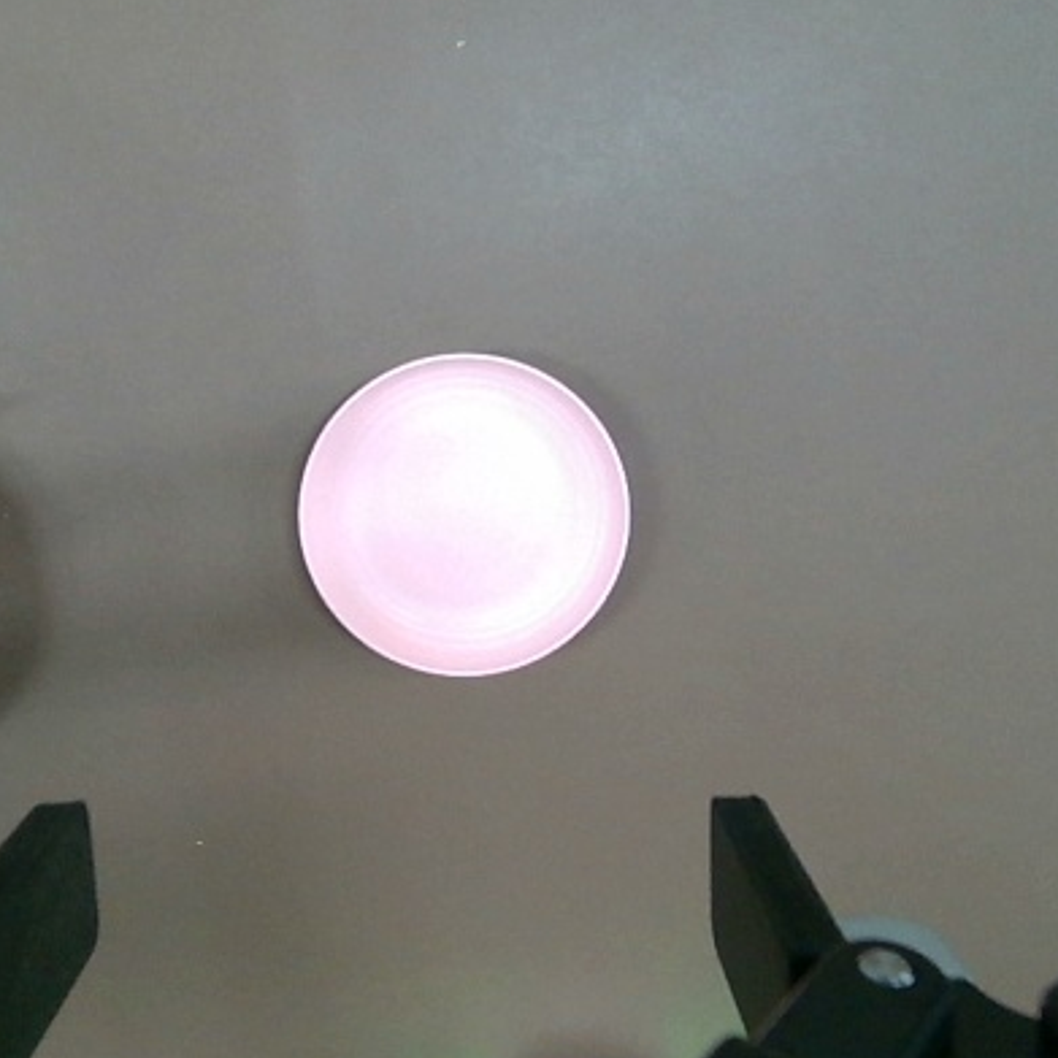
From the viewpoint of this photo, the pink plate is twenty-five inches away.
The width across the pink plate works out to eight inches.
